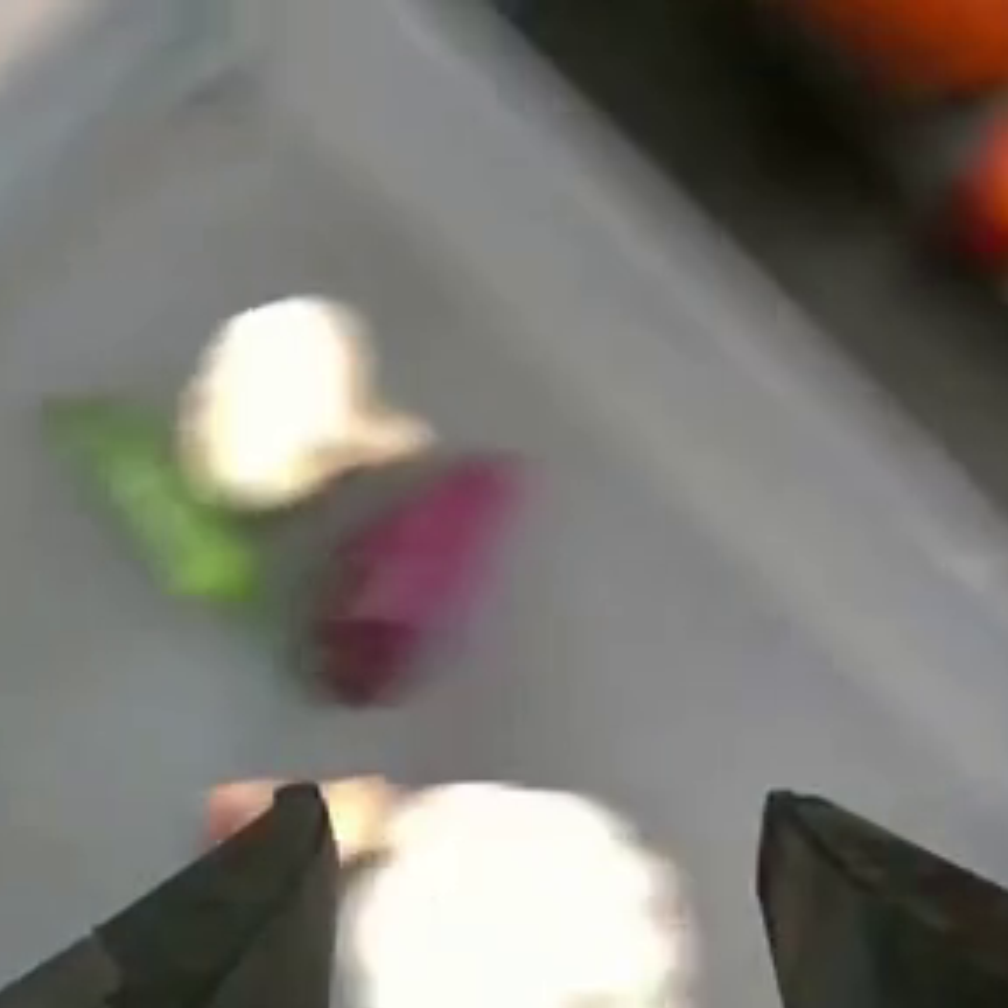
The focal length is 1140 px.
If a scanner swept across the photo starting from its left edge, which would it reach first, the white mushroom or the garlic?
the garlic
Which would a vertical shutter slit moving right-to-left across the frame expose last, the white mushroom or the garlic?
the garlic
